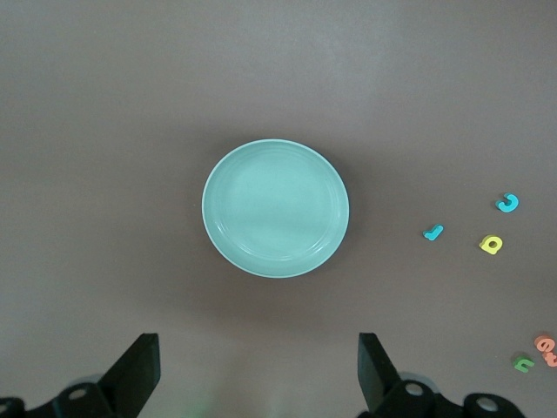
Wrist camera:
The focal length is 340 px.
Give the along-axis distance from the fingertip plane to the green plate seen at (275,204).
around 308 millimeters

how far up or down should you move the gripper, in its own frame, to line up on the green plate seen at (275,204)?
up 47 millimeters

